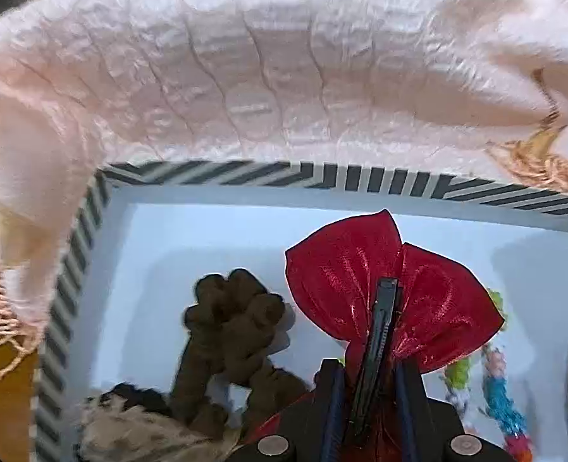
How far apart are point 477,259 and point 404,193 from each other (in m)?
0.05

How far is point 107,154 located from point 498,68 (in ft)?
0.81

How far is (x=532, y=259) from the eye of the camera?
18.4 centimetres

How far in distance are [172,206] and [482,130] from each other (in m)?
0.20

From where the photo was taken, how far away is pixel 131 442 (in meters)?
0.12

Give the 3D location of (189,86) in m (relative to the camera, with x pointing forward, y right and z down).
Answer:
(0.196, -0.054, -0.077)

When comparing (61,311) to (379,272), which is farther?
(61,311)

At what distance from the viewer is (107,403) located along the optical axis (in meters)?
0.14

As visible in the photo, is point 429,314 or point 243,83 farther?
point 243,83

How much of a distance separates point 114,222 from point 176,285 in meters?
0.05

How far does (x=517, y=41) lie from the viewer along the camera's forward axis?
0.19 meters

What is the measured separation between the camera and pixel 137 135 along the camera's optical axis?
0.23 m

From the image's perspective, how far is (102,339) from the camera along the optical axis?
18.4 cm

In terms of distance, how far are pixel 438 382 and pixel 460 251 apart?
0.07 m

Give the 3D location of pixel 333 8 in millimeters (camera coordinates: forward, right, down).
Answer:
(156, 17, -102)

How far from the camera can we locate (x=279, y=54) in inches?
6.96

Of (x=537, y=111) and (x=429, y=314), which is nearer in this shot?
(x=429, y=314)

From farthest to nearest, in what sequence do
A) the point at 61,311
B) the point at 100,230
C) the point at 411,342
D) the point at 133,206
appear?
the point at 133,206, the point at 100,230, the point at 61,311, the point at 411,342

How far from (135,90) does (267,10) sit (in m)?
0.09

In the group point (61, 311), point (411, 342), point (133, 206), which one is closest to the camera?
point (411, 342)

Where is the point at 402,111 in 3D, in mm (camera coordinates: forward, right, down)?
(215, 67, -72)

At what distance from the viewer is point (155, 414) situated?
140mm

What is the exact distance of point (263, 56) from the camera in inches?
7.02
